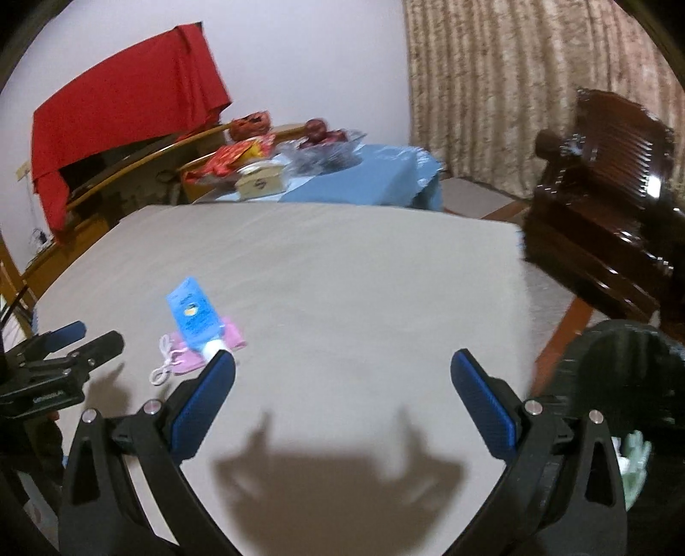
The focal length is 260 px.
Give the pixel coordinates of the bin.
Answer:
(634,359)

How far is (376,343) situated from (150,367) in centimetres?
26.4

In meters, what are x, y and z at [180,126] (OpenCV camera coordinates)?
(-0.818, -0.776, 0.959)

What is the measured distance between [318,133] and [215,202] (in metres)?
0.35

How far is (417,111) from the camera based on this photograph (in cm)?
199.4

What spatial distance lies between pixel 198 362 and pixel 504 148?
2.16 metres

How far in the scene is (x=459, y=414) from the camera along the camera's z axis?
17.5 cm

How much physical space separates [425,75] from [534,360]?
245.6cm

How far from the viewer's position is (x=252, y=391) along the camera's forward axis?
0.21 meters

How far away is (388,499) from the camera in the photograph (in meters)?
0.13

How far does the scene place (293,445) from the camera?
6.79 inches

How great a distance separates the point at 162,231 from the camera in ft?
1.83

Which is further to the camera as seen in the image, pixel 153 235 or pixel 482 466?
pixel 153 235

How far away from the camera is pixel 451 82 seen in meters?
1.54

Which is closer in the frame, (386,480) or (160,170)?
(386,480)

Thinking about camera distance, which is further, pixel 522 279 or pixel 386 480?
pixel 522 279

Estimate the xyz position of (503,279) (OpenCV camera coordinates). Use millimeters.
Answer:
(199, -2, 285)

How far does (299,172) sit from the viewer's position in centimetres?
69.2
